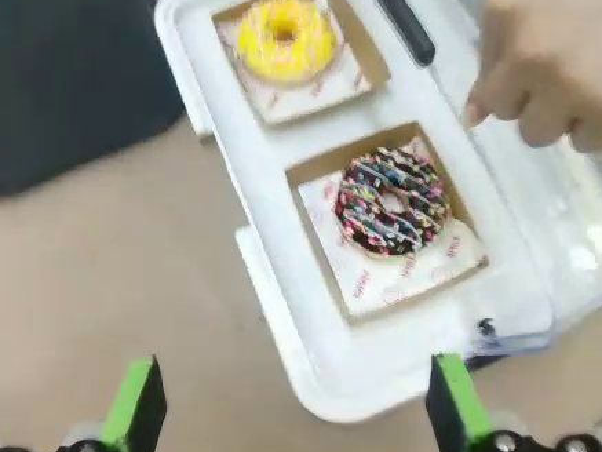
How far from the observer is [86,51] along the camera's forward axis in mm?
492

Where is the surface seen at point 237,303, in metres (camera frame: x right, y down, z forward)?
(-0.052, 0.065, 0.410)

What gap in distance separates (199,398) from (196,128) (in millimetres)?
231

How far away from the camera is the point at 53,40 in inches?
19.82

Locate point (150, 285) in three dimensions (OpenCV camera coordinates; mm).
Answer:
(-130, 53, 422)

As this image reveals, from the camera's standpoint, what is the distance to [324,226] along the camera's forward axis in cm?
40.6

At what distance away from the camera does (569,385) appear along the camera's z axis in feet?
1.14

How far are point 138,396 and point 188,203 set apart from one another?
33.0 cm

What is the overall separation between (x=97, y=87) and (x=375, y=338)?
36.5 centimetres

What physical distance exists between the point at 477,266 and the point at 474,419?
291mm

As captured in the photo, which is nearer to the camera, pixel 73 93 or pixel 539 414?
pixel 539 414

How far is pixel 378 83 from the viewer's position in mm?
425

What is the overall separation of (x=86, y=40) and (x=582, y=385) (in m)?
0.59

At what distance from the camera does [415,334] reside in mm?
371

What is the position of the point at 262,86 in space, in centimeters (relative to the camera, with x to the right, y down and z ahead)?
(-3.4, -12.7, 44.2)

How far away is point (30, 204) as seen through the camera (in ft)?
1.48

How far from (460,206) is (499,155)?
0.196 ft

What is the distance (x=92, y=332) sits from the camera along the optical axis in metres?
0.41

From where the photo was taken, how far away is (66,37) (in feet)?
1.65
